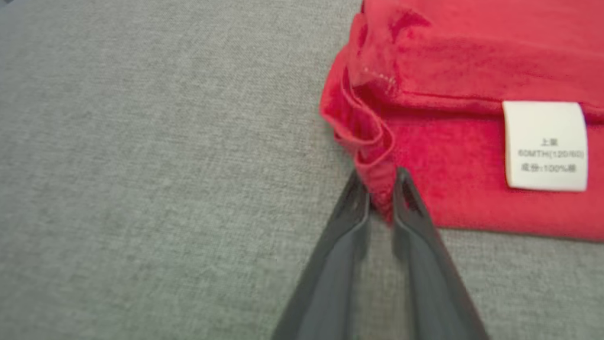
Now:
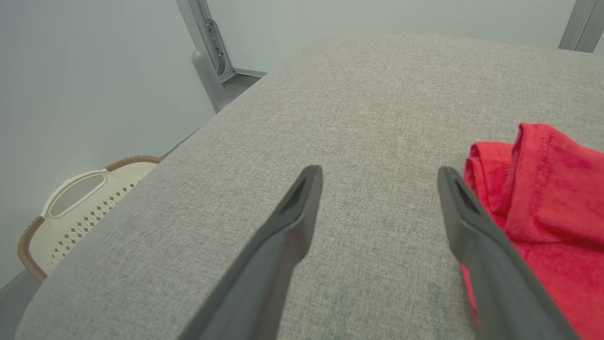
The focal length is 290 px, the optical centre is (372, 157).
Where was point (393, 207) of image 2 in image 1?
[134, 187]
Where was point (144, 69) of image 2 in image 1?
out of view
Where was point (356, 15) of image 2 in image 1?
out of view
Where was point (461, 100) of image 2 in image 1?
out of view
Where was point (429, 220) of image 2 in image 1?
[195, 203]
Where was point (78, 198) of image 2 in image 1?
out of view
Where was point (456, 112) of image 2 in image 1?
[292, 8]
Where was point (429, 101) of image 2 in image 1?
out of view
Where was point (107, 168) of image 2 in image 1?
out of view
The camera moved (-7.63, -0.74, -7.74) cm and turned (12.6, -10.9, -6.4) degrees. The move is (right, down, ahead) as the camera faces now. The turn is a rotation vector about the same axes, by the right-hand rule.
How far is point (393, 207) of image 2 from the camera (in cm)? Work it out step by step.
Match in image 1: (134, 187)
Lens distortion: too large to triangulate
Depth ≈ 18.2 cm
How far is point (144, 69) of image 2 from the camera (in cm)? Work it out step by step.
Match in image 1: out of view, so can't triangulate
Depth ≈ 56.2 cm
